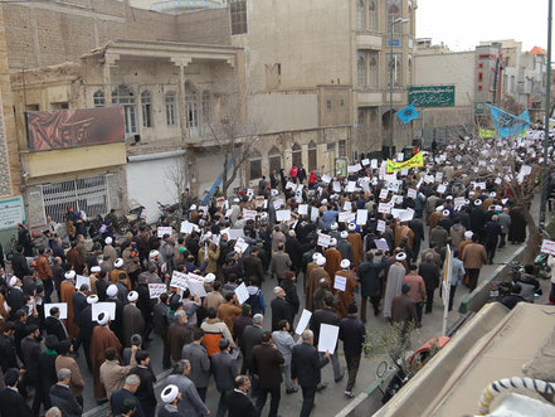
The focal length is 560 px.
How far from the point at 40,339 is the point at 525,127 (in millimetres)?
20027

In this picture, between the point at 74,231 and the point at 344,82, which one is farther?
the point at 344,82

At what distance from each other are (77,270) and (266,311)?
16.5ft

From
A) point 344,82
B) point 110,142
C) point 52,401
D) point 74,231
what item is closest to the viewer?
point 52,401

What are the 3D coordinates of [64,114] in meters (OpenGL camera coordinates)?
(-7.68, 3.41, -19.68)

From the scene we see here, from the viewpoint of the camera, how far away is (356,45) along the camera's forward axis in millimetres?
37492

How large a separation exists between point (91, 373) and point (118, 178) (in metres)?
13.9

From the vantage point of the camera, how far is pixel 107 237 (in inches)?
578

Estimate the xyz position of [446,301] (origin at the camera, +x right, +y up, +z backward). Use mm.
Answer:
(2329, -1294, -7843)

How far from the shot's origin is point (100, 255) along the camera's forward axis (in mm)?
13664

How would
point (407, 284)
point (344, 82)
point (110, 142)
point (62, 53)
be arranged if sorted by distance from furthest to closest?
point (344, 82) → point (62, 53) → point (110, 142) → point (407, 284)

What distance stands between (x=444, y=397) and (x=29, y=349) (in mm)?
6433

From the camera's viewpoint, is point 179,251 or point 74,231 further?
point 74,231

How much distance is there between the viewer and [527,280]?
1019 centimetres

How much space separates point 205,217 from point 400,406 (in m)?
14.3

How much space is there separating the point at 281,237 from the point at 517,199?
18.3 feet

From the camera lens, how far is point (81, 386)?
761 centimetres

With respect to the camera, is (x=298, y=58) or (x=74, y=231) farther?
(x=298, y=58)

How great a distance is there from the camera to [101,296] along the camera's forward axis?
34.7 ft

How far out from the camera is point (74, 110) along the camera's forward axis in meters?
20.1

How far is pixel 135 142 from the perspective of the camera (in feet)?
79.0

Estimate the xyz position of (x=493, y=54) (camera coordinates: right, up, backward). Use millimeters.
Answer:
(19237, 13674, -51435)

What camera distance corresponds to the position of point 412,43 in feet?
140
